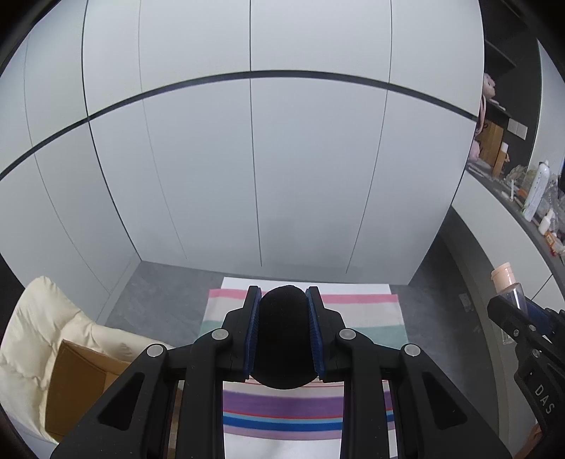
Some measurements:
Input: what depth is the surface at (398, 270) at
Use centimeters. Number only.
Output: 109.0
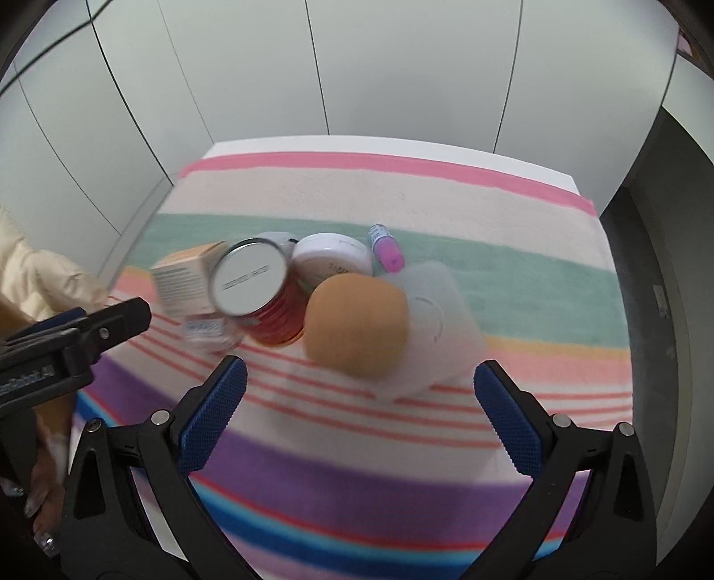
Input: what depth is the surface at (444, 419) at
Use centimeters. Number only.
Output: 15.8
